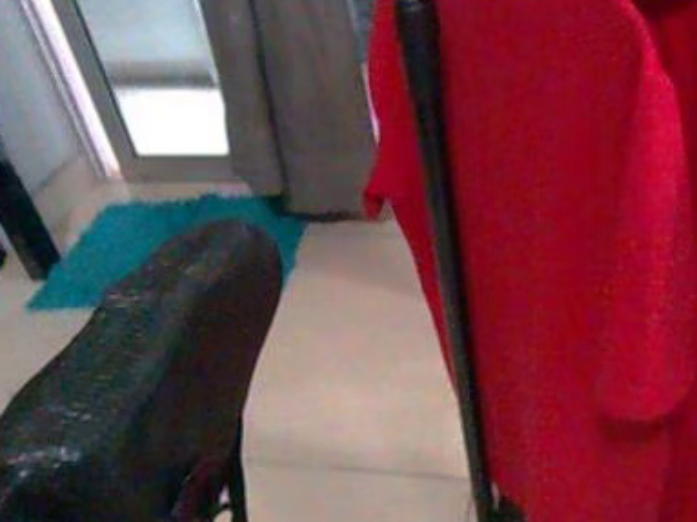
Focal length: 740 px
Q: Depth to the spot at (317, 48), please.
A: About 118.8 centimetres
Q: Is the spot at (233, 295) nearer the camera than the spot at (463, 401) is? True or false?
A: True
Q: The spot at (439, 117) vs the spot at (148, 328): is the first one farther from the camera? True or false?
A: True
